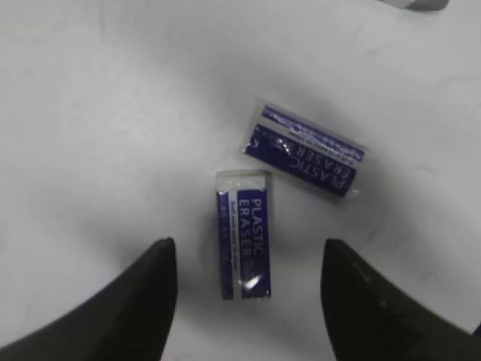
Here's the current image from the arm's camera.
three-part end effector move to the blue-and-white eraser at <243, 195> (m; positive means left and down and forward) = [0.00, -0.01, 0.03]
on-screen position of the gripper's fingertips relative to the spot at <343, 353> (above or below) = above
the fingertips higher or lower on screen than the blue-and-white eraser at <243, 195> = lower
